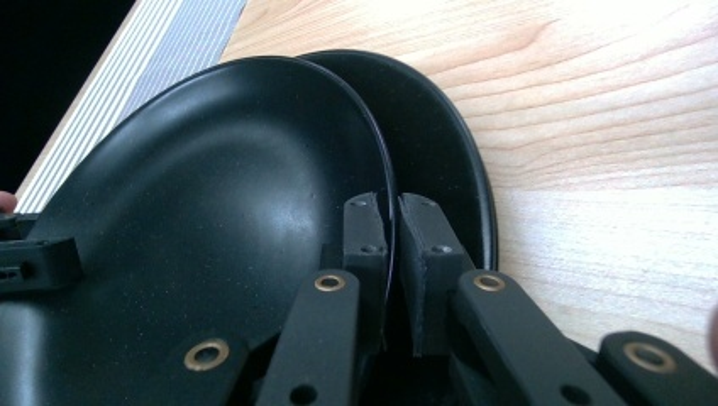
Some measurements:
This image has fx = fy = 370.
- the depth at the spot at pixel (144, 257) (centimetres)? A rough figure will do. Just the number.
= 19
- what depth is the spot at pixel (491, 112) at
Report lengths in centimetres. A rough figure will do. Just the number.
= 16
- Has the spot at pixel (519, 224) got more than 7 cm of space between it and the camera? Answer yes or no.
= Yes
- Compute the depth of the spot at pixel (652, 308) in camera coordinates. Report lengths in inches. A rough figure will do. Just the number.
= 4
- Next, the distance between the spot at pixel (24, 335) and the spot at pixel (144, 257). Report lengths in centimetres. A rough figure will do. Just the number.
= 6
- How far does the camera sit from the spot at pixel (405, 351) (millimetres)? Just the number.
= 84
